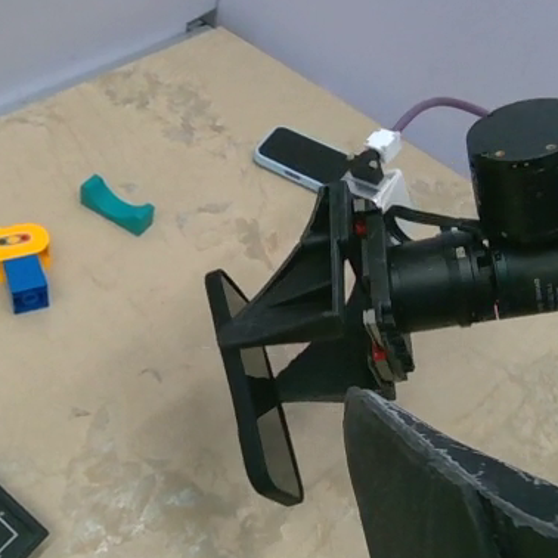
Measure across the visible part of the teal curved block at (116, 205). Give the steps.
Physical size ~ 8.2 cm
Edge pixels: (81, 186), (151, 224)
Apparent size = sqrt((151 - 81)**2 + (224 - 186)**2) = 80 px
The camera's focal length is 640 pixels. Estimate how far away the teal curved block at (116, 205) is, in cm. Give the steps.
Depth = focal length * physical size / apparent size = 640 * 8.2 / 80 = 65.6 cm
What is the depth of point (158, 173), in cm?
69.7
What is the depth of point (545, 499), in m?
0.083
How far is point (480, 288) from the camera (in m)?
0.340
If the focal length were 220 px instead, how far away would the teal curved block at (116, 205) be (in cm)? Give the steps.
Depth = focal length * physical size / apparent size = 220 * 8.2 / 80 = 22.5 cm
